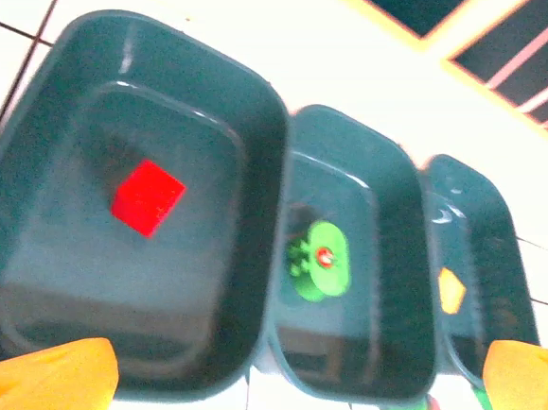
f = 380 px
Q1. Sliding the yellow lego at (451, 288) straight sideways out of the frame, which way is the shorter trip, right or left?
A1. Right

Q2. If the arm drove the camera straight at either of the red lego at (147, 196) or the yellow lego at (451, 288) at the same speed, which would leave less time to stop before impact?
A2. The red lego

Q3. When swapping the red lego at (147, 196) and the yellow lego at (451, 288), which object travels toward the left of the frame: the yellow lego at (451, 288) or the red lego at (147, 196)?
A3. The yellow lego

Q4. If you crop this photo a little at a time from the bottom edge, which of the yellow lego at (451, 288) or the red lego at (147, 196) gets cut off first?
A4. The yellow lego

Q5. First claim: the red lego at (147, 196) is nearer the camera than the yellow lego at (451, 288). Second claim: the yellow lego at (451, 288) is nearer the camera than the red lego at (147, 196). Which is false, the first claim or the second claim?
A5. The second claim

